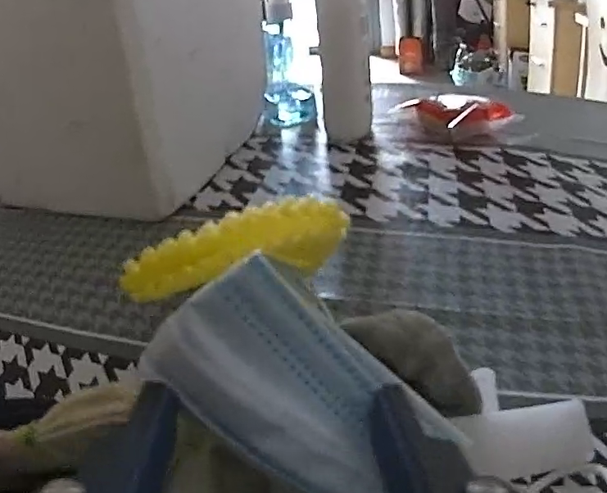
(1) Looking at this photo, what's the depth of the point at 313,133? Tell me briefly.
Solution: The point at 313,133 sits about 0.396 metres away.
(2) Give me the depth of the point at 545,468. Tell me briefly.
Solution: Roughly 0.137 metres.
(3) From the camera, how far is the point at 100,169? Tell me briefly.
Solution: Roughly 0.286 metres from the viewpoint.
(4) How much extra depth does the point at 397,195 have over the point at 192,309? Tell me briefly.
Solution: About 0.192 metres further away.
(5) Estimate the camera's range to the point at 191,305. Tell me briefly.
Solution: Approximately 0.110 metres.
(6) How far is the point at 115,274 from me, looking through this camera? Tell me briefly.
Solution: I'd estimate 0.255 metres.
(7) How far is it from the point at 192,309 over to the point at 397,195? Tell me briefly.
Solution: Estimated: 0.214 metres.
